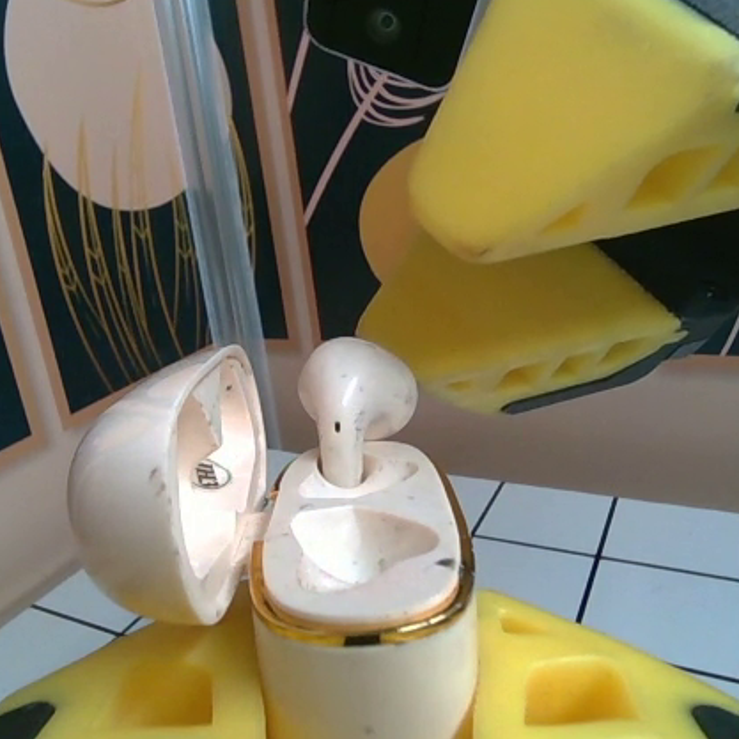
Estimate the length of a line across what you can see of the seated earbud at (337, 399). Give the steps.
Actual size ≈ 1.4 cm
Edges: (302, 372), (386, 437)
Apparent size = √((386 - 302)² + (437 - 372)²) = 106 px
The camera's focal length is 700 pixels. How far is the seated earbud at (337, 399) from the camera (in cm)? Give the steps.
Distance from the camera = focal length × actual size / apparent size = 700 × 1.4 / 106 = 9.2 cm
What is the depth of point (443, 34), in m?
0.167
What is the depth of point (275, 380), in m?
0.831
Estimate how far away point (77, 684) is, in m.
0.067
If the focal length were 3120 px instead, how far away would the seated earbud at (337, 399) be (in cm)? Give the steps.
Distance from the camera = focal length × actual size / apparent size = 3120 × 1.4 / 106 = 41.2 cm
